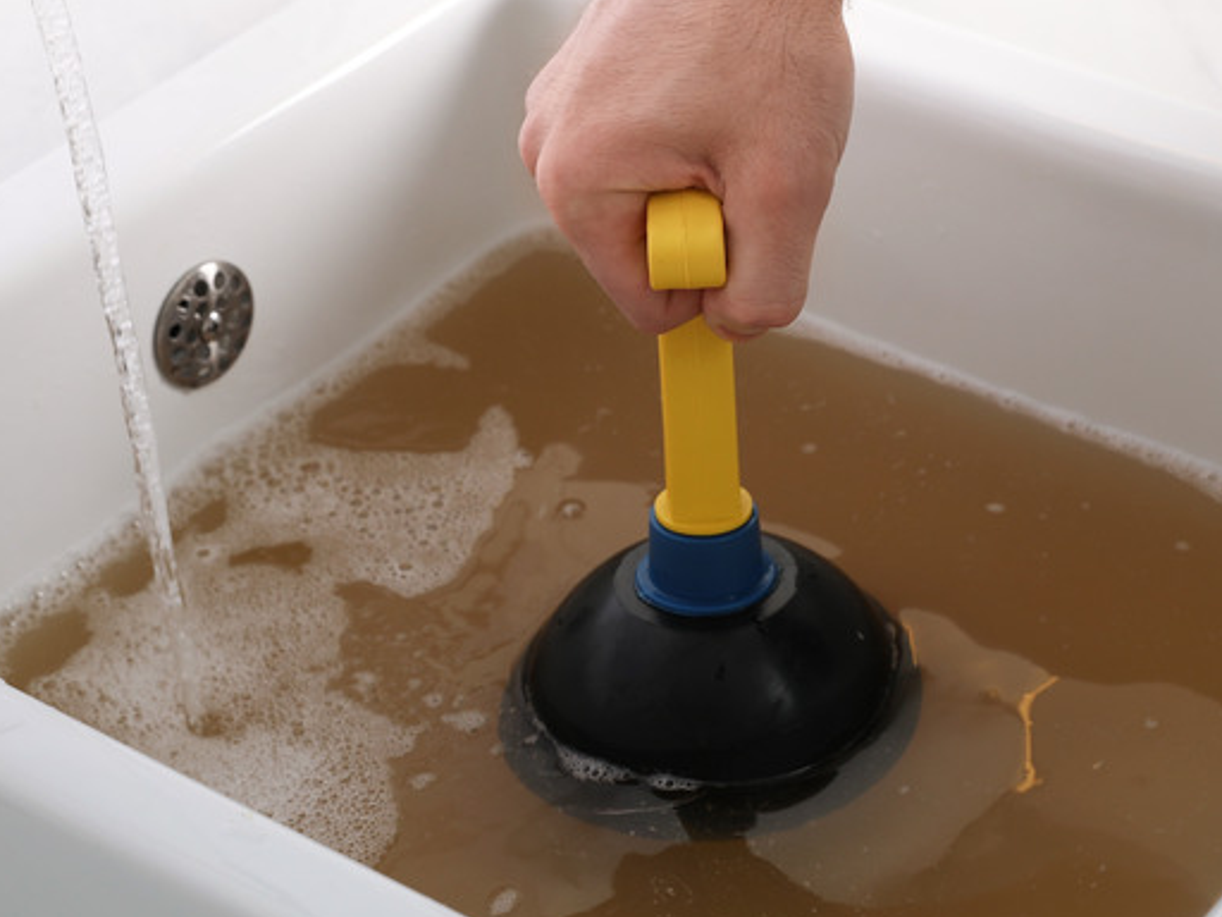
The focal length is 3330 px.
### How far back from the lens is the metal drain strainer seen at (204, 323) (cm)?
About 116.6 centimeters

